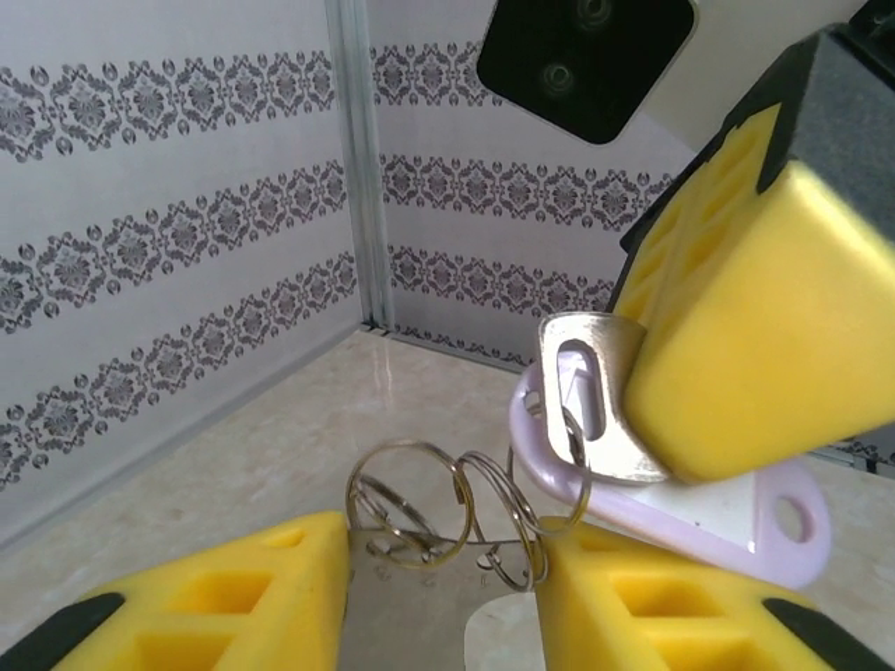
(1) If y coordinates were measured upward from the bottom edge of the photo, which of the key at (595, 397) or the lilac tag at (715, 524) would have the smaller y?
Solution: the lilac tag
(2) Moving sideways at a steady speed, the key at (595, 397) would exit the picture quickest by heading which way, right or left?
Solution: right
